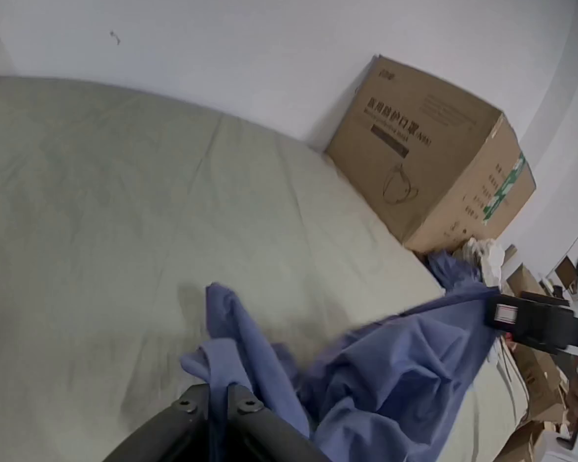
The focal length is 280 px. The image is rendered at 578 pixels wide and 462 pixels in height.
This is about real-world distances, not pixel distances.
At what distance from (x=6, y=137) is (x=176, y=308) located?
469 mm

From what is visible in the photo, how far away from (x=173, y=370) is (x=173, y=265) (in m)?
0.131

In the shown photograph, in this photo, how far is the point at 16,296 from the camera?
16.5 cm

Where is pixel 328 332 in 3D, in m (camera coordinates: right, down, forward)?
(0.057, 0.133, 0.358)

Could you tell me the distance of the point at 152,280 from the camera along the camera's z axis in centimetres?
27.2

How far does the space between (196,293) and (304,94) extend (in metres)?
0.998

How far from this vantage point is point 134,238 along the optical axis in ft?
0.986

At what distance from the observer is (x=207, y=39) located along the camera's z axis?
0.797m

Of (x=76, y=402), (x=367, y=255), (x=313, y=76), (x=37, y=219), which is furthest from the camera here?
(x=313, y=76)

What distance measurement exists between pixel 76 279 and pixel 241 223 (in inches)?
10.57

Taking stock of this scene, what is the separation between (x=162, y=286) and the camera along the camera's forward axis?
0.273 meters

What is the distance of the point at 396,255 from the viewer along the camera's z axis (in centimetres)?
71.1

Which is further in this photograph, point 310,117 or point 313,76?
point 310,117

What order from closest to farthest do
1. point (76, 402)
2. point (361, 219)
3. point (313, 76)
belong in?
point (76, 402) → point (361, 219) → point (313, 76)

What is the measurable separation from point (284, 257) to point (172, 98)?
0.755m

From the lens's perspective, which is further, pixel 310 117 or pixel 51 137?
pixel 310 117

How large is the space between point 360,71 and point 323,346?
1.117m

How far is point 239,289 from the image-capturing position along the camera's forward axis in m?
0.332

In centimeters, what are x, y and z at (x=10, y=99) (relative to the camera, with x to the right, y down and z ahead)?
(-66.0, -38.0, 40.8)

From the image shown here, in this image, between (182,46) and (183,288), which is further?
(182,46)

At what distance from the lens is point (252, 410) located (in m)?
0.078

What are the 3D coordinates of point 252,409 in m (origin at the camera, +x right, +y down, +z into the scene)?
(-0.010, 0.058, 0.079)

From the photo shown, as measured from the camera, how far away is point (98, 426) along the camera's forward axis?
0.452 feet
